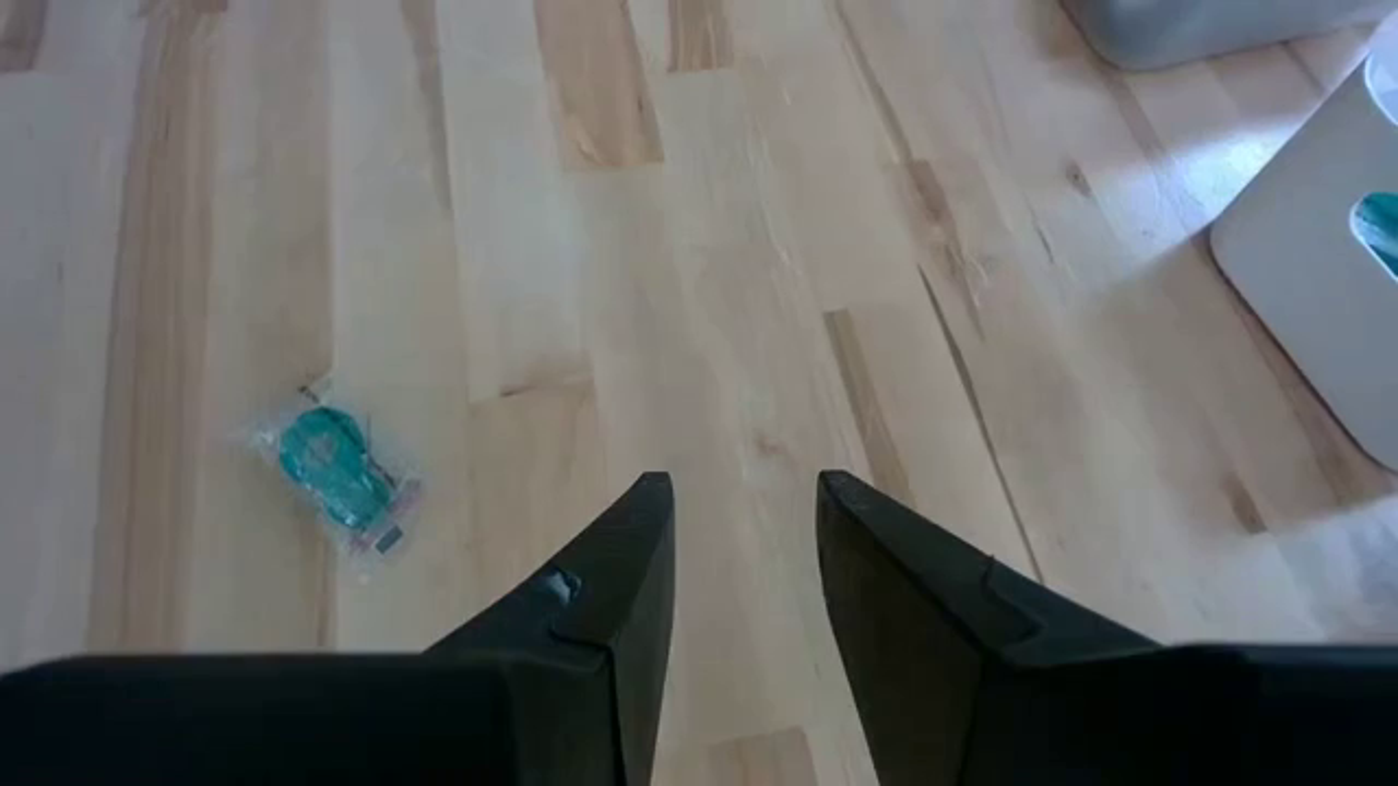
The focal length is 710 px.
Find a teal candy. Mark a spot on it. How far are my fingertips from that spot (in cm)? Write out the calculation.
Where the fingertips would meet: at (765, 510), depth ~ 10.9 cm
Teal candy: at (328, 466), depth ~ 22.4 cm
Forward = object depth - fingertip depth = 22.4 - 10.9 = 11.5 cm
Right of the fingertips ~ -12.7 cm
Down from the fingertips ~ 0.6 cm
Distance = sqrt(forward**2 + right**2 + down**2) = sqrt(11.5**2 + (-12.7)**2 + 0.6**2) = 17.1 cm
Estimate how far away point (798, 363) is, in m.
0.26
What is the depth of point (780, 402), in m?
0.25
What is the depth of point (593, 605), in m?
0.07
